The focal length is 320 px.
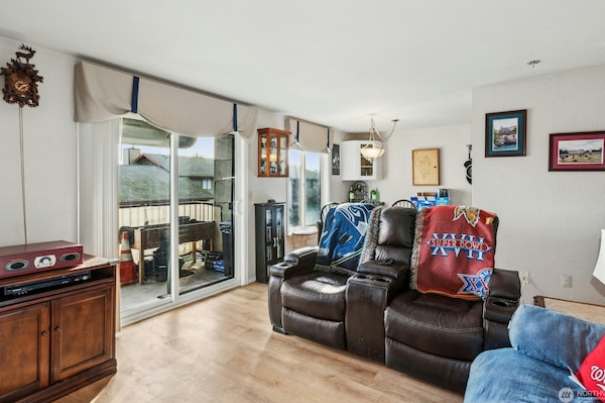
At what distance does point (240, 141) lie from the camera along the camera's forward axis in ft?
14.2

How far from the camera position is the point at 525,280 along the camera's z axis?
3391 mm

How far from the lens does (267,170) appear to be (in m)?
4.47

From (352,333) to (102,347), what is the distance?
1794 millimetres

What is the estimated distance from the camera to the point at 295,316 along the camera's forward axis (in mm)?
2742

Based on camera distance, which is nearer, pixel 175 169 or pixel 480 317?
pixel 480 317

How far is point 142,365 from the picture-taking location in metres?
2.43

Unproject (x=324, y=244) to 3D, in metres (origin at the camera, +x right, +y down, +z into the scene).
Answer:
(0.22, 0.44, 3.25)

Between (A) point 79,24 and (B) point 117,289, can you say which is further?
(B) point 117,289

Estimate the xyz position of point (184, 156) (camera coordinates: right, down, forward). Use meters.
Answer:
(-1.36, -0.52, 3.72)

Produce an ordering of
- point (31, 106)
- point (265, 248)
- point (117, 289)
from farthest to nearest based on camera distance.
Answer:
point (265, 248)
point (117, 289)
point (31, 106)

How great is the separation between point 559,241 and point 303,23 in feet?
10.6

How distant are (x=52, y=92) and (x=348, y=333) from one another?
3.03 m

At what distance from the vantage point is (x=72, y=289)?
2.17m

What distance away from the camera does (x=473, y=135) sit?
3647mm

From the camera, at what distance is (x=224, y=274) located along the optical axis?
4.30 meters

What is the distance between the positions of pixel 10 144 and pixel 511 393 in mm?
3394

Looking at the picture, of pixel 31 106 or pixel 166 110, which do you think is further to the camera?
pixel 166 110

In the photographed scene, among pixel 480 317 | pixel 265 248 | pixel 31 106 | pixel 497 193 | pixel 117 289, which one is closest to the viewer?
pixel 480 317

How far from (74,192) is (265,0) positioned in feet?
7.28

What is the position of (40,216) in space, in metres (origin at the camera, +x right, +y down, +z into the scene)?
(-2.04, 0.12, 2.56)

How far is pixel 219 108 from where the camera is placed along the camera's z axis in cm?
379

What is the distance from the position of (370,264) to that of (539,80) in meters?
2.66
